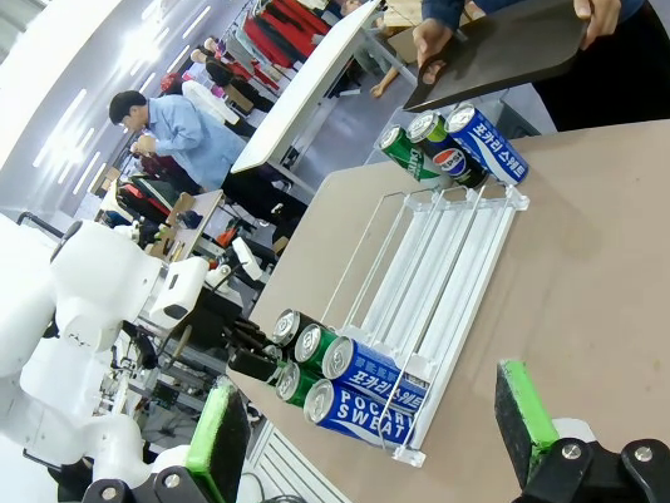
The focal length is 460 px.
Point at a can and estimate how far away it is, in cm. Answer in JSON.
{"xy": [469, 126], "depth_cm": 57.9}
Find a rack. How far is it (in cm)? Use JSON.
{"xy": [419, 295], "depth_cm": 66.2}
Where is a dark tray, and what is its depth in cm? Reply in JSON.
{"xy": [528, 42], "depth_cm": 69.4}
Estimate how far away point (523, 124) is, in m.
1.588
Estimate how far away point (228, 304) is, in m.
0.536
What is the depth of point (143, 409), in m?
2.763
